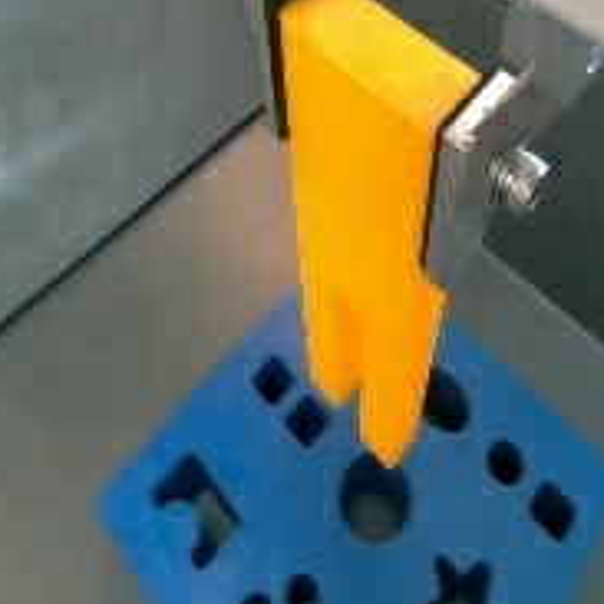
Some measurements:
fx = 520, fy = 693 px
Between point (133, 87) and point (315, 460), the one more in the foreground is point (315, 460).
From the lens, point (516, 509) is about 291mm away.
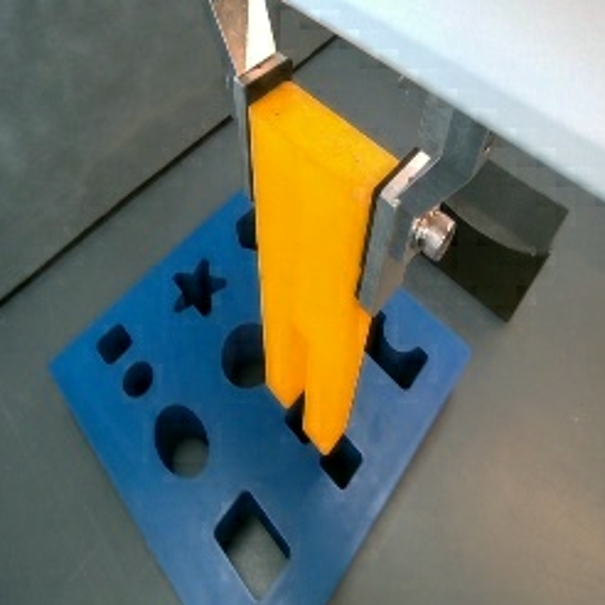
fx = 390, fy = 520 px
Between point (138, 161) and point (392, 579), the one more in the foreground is point (392, 579).
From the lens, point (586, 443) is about 309mm away.
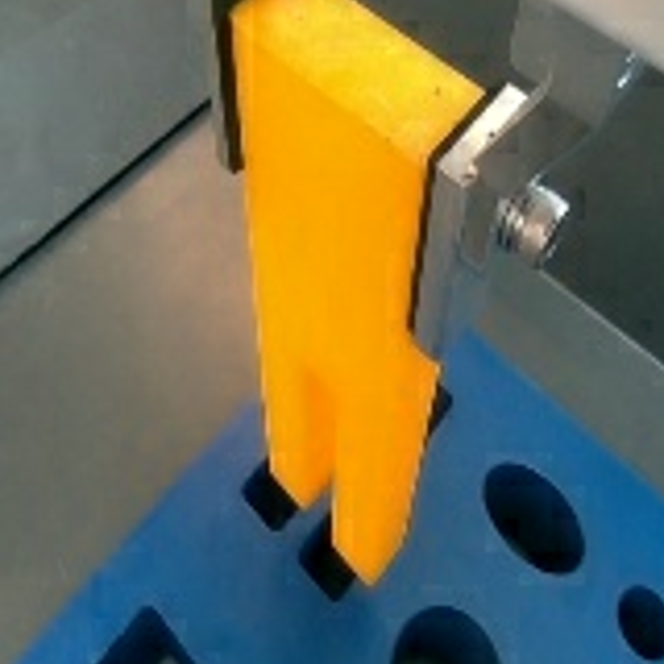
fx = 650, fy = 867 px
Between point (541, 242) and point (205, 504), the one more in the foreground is point (541, 242).
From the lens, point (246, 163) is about 148mm away.
